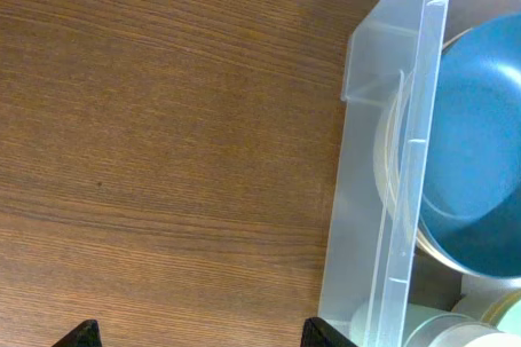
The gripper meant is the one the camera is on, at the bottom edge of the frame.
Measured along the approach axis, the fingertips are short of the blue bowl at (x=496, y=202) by 24.0 cm.
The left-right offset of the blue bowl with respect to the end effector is 27.1 cm to the right.
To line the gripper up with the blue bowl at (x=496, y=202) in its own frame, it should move 27.1 cm to the right and 7.5 cm down.
